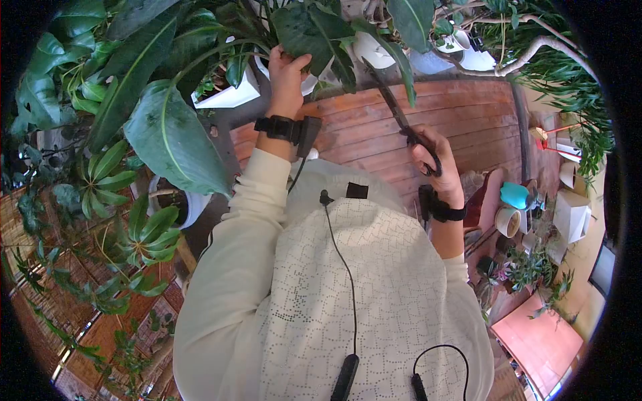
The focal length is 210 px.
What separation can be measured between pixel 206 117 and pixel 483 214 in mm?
1936

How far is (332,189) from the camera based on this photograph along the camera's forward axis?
36.7cm

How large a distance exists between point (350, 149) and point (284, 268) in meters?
1.208

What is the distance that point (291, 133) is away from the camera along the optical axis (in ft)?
1.028

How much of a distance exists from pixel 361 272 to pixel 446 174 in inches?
8.06

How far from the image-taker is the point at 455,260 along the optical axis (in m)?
0.306

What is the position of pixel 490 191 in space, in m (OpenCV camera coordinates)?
(1.008, -0.054, 0.797)

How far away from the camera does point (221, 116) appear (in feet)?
4.341

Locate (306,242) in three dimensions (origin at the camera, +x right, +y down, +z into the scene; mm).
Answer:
(-1, 48, 236)

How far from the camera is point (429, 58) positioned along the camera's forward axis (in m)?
0.926

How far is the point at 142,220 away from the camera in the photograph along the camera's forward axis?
1.735 ft

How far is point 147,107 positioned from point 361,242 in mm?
384

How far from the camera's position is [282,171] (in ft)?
1.090

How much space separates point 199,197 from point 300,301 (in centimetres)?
118.1

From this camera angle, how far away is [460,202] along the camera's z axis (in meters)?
0.282

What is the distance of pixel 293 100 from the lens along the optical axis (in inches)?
11.39

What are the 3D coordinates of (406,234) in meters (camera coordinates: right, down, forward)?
(0.154, 0.053, 0.293)
